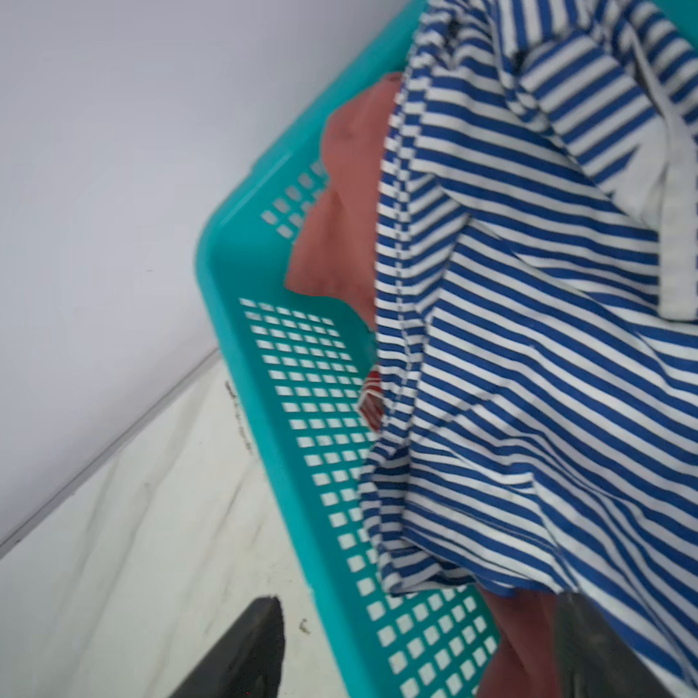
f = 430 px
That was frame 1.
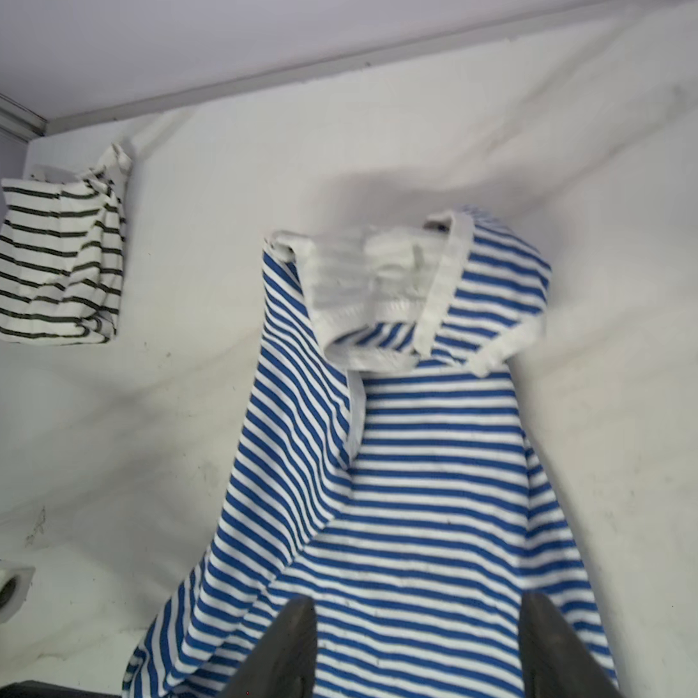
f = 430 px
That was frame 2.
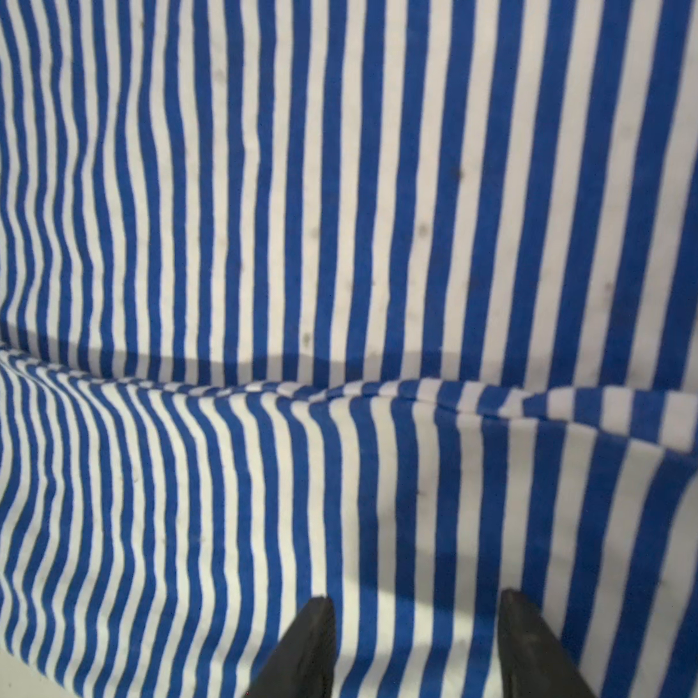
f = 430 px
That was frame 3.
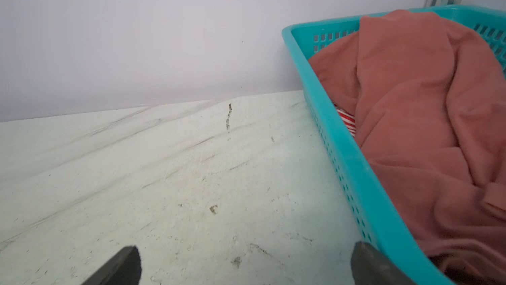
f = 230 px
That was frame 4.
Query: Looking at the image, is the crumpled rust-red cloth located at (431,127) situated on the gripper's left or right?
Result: Right
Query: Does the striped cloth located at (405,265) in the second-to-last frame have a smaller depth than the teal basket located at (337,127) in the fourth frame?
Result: Yes
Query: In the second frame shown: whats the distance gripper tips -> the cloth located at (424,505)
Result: 7.0 inches
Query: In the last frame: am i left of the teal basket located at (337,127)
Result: Yes
